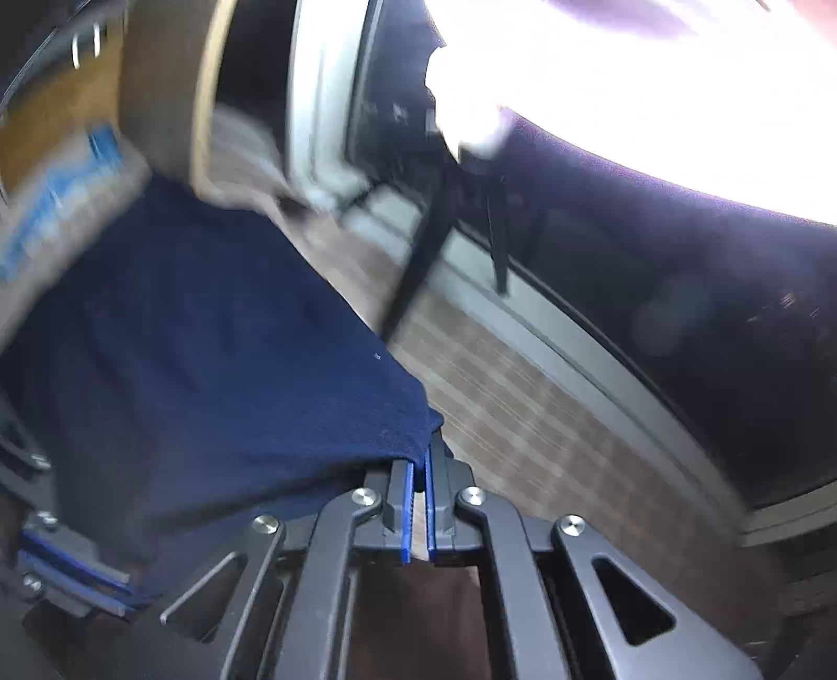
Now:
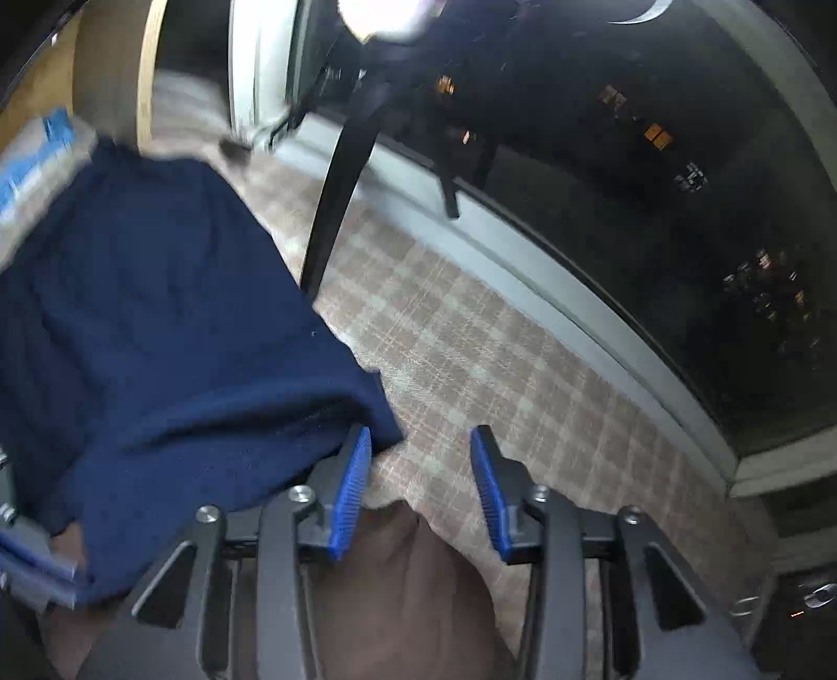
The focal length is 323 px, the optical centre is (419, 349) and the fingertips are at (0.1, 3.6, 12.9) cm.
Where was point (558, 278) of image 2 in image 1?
[594, 354]
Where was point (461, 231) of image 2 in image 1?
[509, 308]
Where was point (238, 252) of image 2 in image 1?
[297, 299]
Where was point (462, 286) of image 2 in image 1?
[508, 361]
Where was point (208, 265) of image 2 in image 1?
[265, 308]
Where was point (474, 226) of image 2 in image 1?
[521, 303]
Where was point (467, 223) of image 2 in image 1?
[515, 300]
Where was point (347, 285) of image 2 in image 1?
[407, 360]
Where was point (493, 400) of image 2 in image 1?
[530, 468]
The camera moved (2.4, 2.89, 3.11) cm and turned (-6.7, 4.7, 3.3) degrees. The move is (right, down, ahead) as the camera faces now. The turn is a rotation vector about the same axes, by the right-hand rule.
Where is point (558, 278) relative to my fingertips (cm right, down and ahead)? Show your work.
Same point in image 1: (594, 354)
Lens distortion: too large to triangulate
Estimated depth ≈ 29.9 cm
Right of the camera ≈ 14.1 cm
Down from the camera ≈ -7.3 cm
From the fingertips = (right, down, depth) - fingertips = (14.1, -7.3, 29.9) - (0.1, 3.6, 12.9) = (14.0, -10.9, 17.0) cm
Between the fingers? no
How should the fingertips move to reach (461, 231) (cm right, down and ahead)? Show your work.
Same point in image 1: (509, 308)
Lens distortion: too large to triangulate
Estimated depth ≈ 29.7 cm
Right of the camera ≈ 4.1 cm
Down from the camera ≈ -11.5 cm
From the fingertips = (right, down, depth) - fingertips = (4.1, -11.5, 29.7) - (0.1, 3.6, 12.9) = (4.0, -15.1, 16.8) cm
Between the fingers? no
